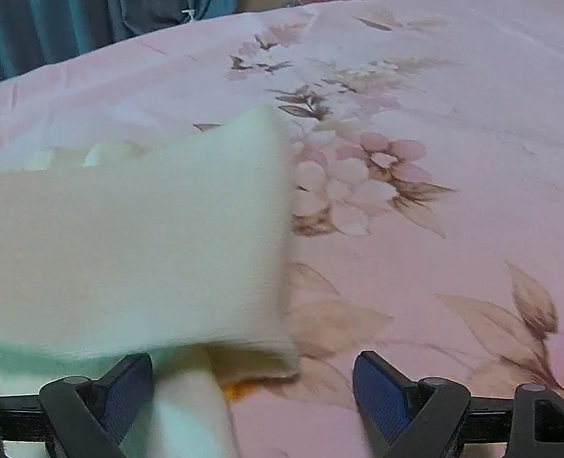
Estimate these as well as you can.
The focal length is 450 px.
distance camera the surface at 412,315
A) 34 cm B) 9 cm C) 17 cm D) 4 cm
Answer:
C
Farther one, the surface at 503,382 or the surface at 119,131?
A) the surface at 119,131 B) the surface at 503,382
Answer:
A
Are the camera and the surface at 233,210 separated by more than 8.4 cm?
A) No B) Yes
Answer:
B
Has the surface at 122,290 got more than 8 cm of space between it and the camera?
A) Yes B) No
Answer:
A
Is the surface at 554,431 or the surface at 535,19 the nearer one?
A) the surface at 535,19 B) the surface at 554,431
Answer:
B
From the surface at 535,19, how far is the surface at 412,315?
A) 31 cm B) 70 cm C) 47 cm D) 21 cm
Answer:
C
